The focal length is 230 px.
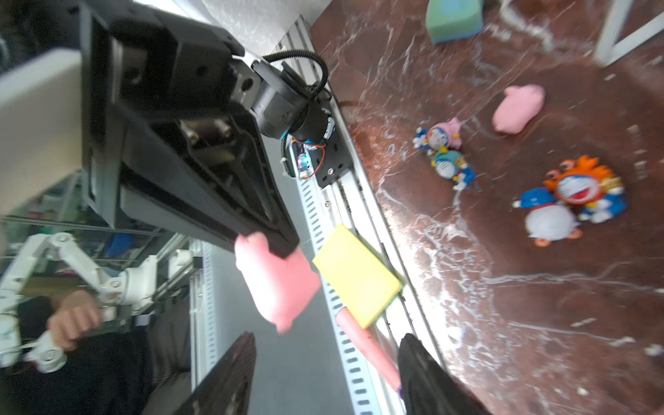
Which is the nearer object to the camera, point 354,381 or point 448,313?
point 448,313

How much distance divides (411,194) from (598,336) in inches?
7.69

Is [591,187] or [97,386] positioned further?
[97,386]

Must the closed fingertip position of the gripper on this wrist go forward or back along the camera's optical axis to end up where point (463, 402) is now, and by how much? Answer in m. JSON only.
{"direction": "back", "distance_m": 0.034}

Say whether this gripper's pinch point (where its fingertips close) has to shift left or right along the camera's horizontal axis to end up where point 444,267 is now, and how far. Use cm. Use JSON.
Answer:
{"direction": "right", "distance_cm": 13.9}

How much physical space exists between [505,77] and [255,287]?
330 mm

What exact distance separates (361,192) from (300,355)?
25.8 centimetres

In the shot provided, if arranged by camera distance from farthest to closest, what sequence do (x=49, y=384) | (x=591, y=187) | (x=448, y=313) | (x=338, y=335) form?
(x=49, y=384), (x=338, y=335), (x=448, y=313), (x=591, y=187)

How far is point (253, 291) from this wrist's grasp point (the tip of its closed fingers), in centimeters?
3.6

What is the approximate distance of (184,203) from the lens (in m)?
0.11

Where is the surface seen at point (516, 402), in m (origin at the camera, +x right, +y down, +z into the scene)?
(0.174, 0.163, 0.210)

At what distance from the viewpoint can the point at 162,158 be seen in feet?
0.30

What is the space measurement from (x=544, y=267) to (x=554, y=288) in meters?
0.02

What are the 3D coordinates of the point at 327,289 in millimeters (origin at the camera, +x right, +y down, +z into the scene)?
(6, 116, 360)

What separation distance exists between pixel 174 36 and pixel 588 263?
321 millimetres

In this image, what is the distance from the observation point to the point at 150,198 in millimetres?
106

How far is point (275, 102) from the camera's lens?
30.6cm

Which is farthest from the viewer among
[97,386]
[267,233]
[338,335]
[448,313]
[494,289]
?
[97,386]

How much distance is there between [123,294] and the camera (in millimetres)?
740

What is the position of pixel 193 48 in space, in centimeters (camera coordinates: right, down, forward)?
(-5.5, -6.3, 9.8)

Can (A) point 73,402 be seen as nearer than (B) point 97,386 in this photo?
Yes

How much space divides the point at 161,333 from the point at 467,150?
3.338ft

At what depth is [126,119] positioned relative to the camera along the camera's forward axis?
0.09 metres

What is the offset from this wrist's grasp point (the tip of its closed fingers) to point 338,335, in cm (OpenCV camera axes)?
(2.2, 11.9, 24.0)

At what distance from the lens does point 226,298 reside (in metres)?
0.53

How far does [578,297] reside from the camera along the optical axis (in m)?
0.20

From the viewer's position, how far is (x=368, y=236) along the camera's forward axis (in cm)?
33.4
